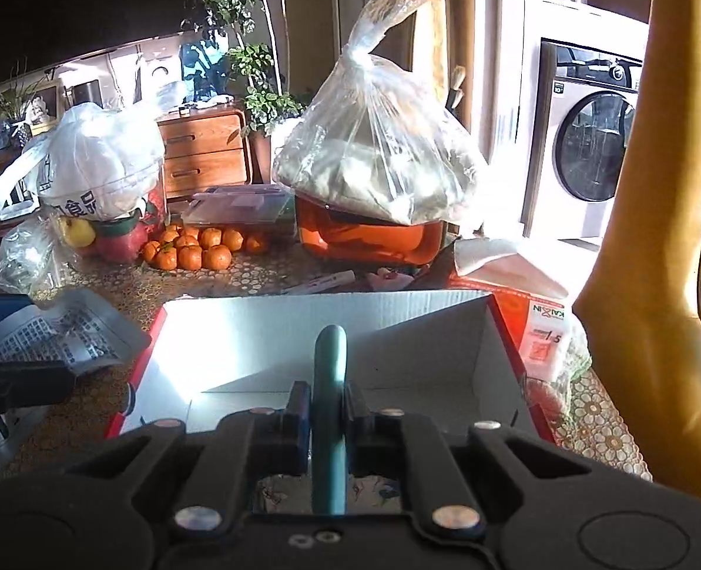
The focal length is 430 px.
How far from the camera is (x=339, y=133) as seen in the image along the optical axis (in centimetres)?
46.7

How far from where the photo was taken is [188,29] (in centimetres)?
148.0

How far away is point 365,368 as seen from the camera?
0.39m

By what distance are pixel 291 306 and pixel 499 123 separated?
1.36 metres

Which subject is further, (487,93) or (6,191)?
(487,93)

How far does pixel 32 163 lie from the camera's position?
48.9 centimetres

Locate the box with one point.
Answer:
[340, 317]

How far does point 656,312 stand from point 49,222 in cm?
89.9

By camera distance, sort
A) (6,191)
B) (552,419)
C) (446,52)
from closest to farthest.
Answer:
(552,419) → (6,191) → (446,52)

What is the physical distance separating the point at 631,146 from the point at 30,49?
7.395 ft

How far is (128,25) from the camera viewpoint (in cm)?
146.7

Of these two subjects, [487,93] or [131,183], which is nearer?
[131,183]

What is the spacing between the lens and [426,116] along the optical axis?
0.44 m

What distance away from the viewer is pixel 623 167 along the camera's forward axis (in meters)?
0.49

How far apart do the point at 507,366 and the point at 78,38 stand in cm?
208.8

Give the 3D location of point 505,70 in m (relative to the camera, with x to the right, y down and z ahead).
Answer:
(0.544, -0.738, 1.323)

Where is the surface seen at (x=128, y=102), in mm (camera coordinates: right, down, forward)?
(-1049, -883, 1776)

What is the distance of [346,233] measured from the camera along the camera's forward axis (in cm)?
54.9
